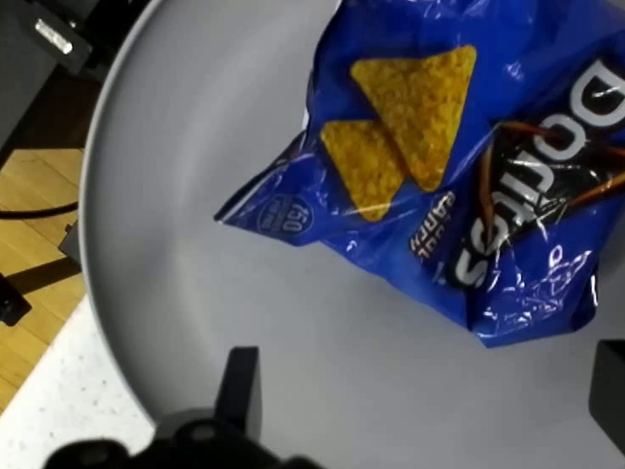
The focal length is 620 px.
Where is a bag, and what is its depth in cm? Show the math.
Position in the image: (508, 94)
Edges: (315, 53), (612, 228)
Apparent size = √((612 − 315)² + (228 − 53)²) = 345 px
True size ≈ 11.4 cm
Distance from the camera = focal length × true size / apparent size = 620 × 11.4 / 345 = 20.5 cm
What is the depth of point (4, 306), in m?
0.435
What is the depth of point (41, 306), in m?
1.205
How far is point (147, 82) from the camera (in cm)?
23.6
